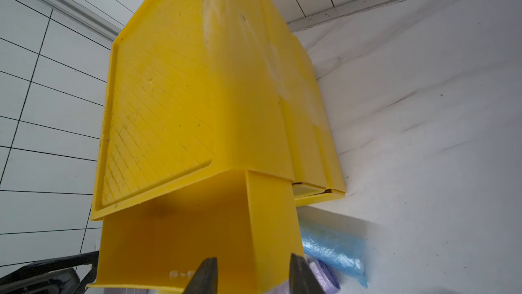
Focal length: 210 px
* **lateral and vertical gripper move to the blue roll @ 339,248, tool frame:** Right 9.6 centimeters, then down 11.3 centimeters.
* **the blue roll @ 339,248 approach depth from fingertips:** 10.4 centimeters.
